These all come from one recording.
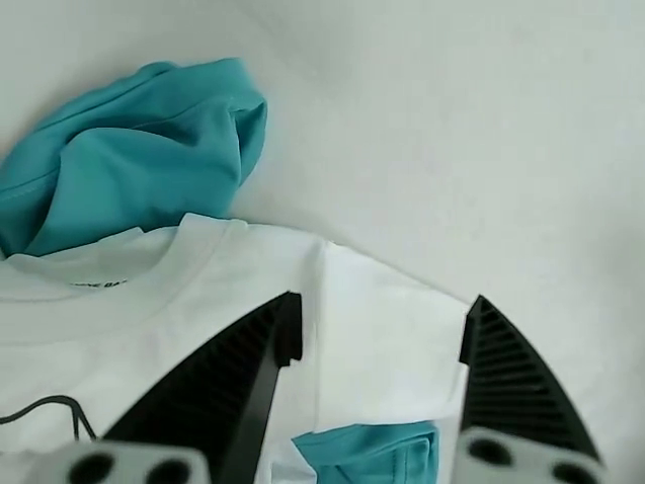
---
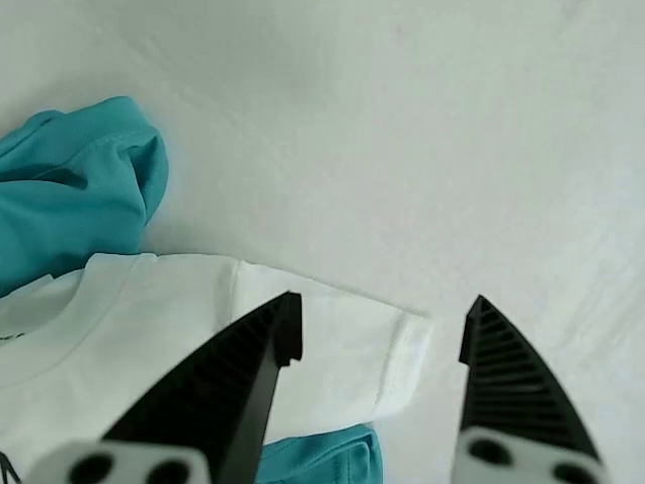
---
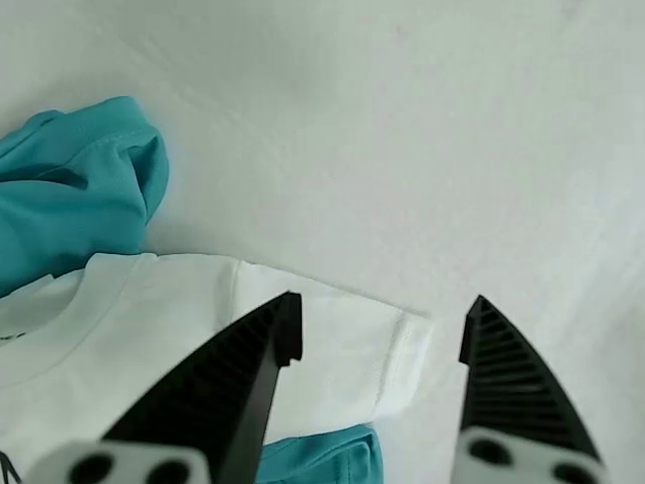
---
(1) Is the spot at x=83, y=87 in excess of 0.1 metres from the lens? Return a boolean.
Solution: True
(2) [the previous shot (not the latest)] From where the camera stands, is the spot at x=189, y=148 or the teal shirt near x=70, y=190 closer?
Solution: The teal shirt near x=70, y=190 is closer.
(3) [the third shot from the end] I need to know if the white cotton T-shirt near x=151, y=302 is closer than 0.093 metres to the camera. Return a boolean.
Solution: False
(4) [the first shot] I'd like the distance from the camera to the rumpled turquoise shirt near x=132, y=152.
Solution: That's 0.208 metres.
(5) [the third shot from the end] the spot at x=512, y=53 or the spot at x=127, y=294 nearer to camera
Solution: Going with the spot at x=127, y=294.
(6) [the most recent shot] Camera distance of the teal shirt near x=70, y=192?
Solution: 0.210 metres.
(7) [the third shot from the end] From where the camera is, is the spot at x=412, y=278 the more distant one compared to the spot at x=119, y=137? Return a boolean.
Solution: True
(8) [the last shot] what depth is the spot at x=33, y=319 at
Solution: The camera is 0.206 metres from the spot at x=33, y=319.
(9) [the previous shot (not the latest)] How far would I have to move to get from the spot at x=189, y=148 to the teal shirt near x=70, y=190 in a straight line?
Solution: Just about 0.061 metres.
